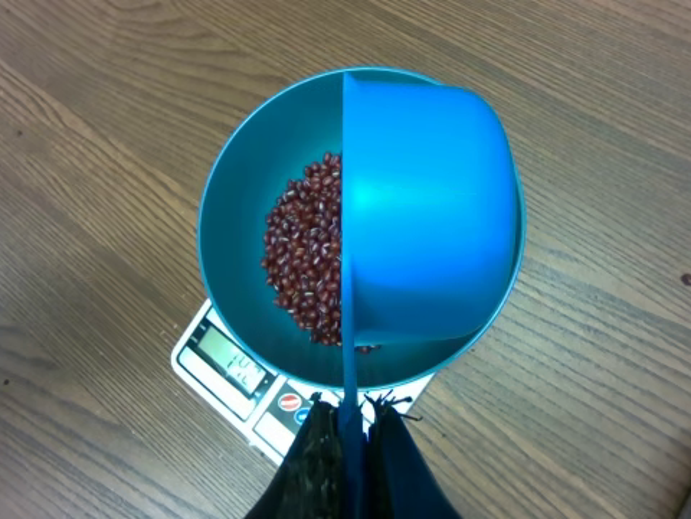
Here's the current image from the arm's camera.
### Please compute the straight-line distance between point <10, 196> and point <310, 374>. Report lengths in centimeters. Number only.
33.3

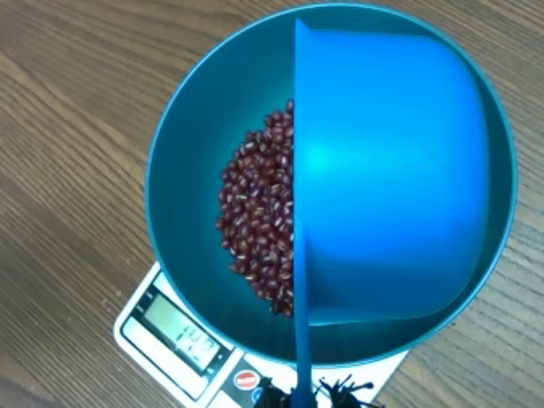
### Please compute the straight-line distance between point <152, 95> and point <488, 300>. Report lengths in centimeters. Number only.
26.5

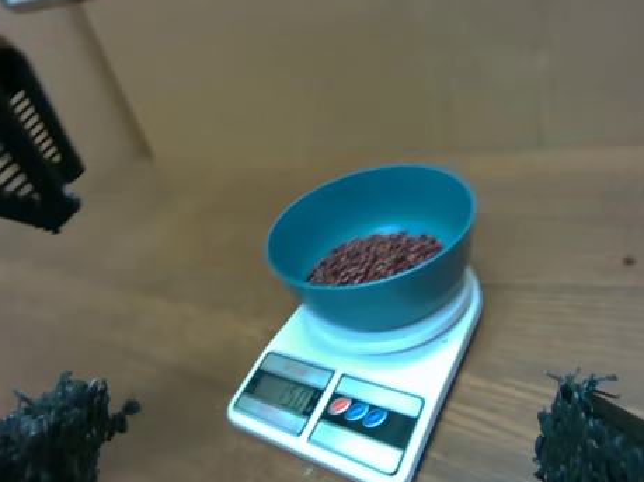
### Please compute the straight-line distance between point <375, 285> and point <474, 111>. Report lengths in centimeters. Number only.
41.3

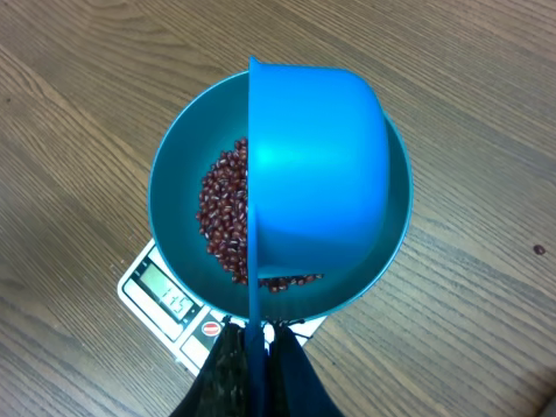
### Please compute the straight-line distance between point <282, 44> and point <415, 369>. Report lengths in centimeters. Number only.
31.7

